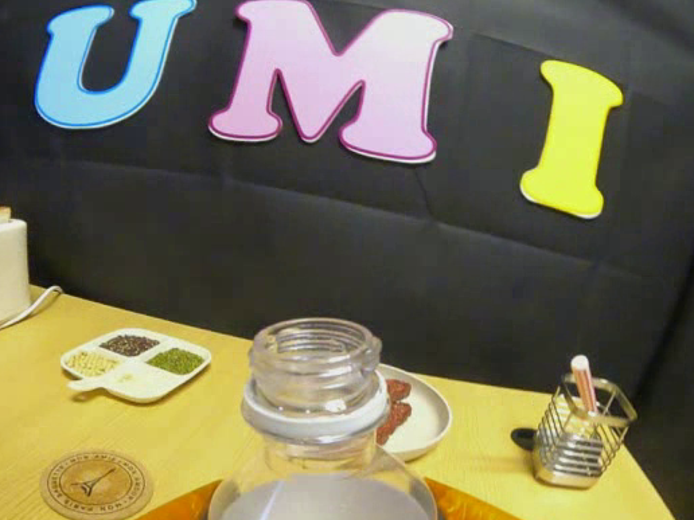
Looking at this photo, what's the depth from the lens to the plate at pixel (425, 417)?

17.7 inches.

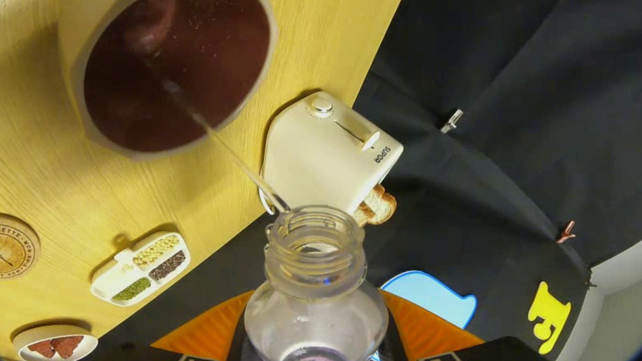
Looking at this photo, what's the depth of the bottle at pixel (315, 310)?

3.7 inches.

